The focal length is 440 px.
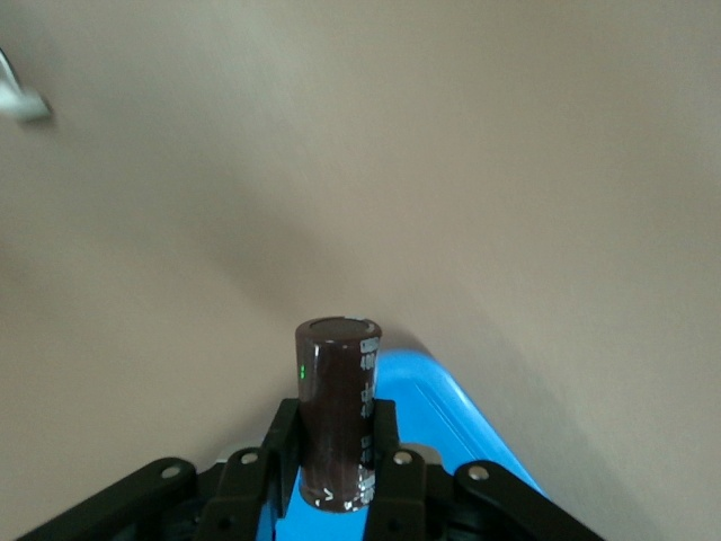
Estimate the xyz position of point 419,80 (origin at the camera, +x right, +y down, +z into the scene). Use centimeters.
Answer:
(3.5, -12.4, 27.6)

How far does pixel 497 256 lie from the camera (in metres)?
0.282

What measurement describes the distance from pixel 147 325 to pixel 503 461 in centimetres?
24.7

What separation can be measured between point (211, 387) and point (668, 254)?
314 millimetres

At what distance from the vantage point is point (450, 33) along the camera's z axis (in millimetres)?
273

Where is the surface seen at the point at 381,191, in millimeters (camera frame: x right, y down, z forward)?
(11, -54, 282)

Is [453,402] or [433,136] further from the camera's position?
[433,136]

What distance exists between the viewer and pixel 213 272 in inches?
11.48

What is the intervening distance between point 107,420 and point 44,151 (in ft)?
0.619

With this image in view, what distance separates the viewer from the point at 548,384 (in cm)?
28.7

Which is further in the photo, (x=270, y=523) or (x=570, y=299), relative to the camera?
(x=570, y=299)

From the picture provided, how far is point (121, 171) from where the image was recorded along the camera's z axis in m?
0.289

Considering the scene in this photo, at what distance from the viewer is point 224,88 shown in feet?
0.925

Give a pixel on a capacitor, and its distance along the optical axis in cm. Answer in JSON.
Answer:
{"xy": [336, 418], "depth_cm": 14.2}

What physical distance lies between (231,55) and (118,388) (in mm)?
237

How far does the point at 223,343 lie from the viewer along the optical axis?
29.5 centimetres

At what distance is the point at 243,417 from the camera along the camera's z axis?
298 millimetres
